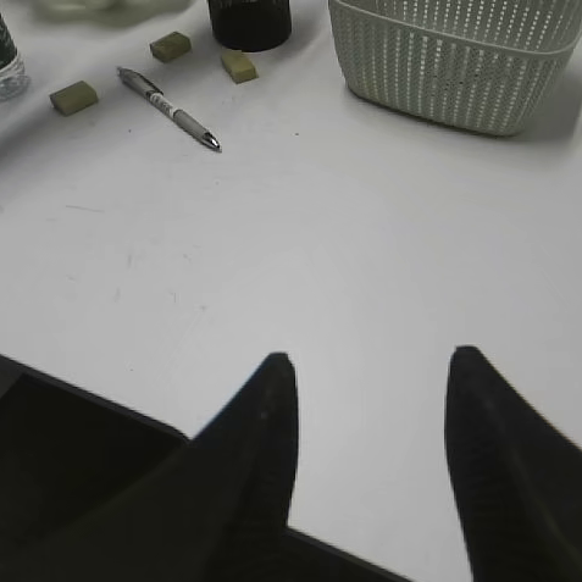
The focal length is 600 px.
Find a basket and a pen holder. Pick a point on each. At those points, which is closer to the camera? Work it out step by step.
Basket: at (458, 62), depth ≈ 46.1 cm
Pen holder: at (250, 18), depth ≈ 56.2 cm
Compare the depths: 46.1 < 56.2
Closer to the camera: basket
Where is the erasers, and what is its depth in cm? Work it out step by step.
Pixel: (73, 99)
Opposite edges: (54, 108), (93, 88)
Apparent size = sqrt((93 - 54)^2 + (108 - 88)^2) = 44 px
Physical size ≈ 3.6 cm
Distance = focal length * physical size / apparent size = 600 * 3.6 / 44 = 49.1 cm
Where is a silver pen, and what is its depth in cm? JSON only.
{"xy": [168, 109], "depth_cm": 52.0}
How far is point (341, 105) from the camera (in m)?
0.537
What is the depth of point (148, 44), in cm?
58.2
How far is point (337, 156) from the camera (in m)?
0.495
